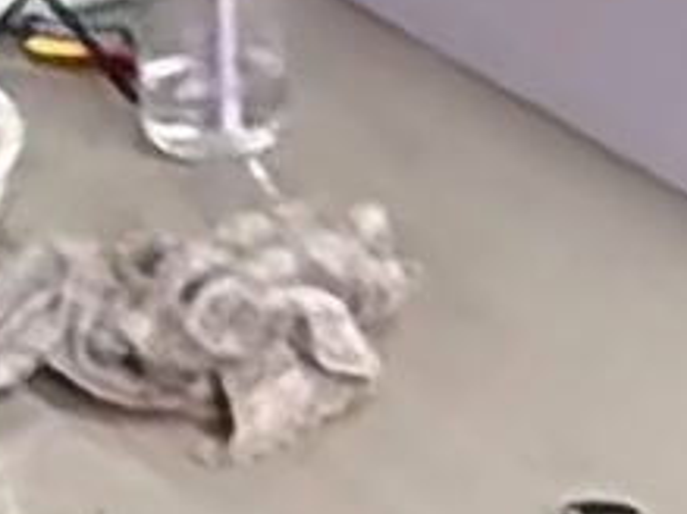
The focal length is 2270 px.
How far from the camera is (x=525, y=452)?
3.086 feet

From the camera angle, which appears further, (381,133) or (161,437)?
(381,133)

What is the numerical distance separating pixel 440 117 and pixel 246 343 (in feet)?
1.328

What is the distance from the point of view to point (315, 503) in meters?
0.917

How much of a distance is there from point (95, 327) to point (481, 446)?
0.180m

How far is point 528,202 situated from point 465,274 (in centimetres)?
12.1

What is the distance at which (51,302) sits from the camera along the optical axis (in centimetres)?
101.1

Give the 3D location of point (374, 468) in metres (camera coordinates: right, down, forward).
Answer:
(0.013, 0.087, 0.935)

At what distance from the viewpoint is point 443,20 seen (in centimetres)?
135.9

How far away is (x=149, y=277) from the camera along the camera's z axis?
100.8cm

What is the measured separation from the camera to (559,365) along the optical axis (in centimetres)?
101.1

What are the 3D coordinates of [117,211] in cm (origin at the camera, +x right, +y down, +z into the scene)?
(-11.7, -2.3, 117.2)

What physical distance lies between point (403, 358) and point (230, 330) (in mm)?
90

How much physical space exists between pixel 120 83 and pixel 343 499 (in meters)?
0.392

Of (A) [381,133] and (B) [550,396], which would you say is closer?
(B) [550,396]

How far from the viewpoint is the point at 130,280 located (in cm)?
101.3

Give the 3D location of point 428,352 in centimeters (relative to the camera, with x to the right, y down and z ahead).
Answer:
(3.8, 4.3, 101.8)

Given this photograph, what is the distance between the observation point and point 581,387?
98.9 cm

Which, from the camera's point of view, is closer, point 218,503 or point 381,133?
point 218,503

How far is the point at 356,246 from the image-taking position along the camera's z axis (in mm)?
999

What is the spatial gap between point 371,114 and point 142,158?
6.57 inches
